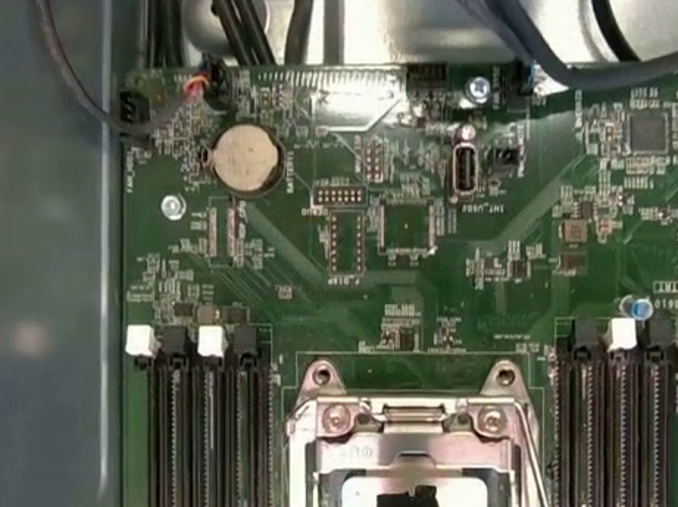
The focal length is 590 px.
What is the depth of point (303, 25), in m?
0.195
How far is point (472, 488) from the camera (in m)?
0.169
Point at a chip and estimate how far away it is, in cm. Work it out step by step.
Pixel: (647, 125)
Edges: (647, 112), (647, 152)
Apparent span = 152 − 112 = 40 px
True span ≈ 1.2 cm
Depth = focal length × true span / apparent span = 590 × 1.2 / 40 = 17.7 cm
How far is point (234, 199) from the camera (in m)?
0.181
